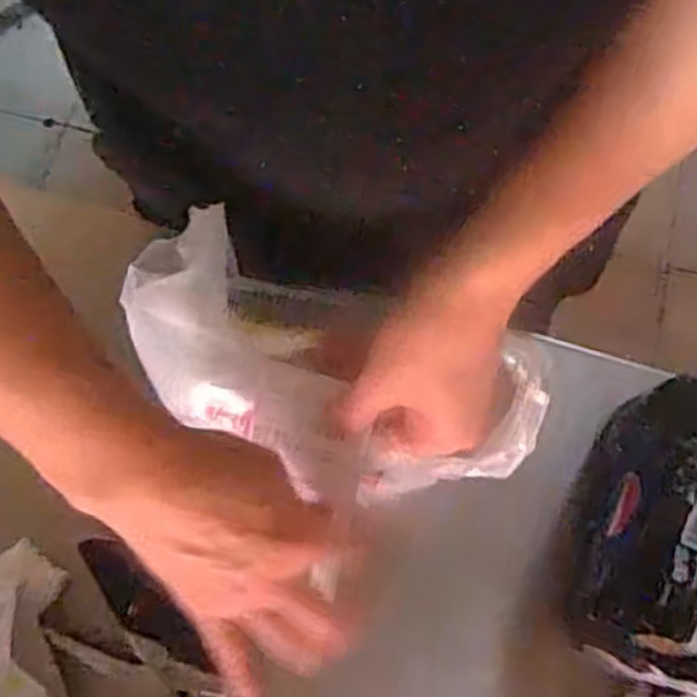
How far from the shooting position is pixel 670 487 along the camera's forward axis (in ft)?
1.731

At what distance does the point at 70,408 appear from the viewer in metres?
0.402

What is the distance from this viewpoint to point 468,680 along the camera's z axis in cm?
63.7

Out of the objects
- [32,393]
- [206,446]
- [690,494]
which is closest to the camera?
[32,393]

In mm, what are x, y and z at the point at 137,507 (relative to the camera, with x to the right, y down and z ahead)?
(-107, 80, 412)

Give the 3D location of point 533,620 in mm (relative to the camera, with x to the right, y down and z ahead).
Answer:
(140, 207, 640)

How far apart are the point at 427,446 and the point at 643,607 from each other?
0.578 feet

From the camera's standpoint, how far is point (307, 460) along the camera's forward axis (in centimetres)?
51.0

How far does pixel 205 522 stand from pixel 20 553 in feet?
0.759

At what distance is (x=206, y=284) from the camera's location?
0.494 meters

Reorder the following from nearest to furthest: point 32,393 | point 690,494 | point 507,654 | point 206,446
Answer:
1. point 32,393
2. point 206,446
3. point 690,494
4. point 507,654

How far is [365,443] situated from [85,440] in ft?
0.533

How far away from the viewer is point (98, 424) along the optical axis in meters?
0.409

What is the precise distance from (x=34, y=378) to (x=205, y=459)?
0.097 m

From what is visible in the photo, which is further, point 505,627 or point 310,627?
point 505,627

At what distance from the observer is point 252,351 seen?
492 millimetres

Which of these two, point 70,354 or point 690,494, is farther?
point 690,494

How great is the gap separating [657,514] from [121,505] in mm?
333

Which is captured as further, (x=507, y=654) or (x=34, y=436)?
(x=507, y=654)

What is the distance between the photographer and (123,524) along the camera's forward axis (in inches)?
16.19

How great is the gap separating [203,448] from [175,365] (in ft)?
0.311

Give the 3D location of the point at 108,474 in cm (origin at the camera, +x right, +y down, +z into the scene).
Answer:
(-12.1, 6.3, 40.8)

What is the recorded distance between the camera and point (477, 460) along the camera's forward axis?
1.502 ft
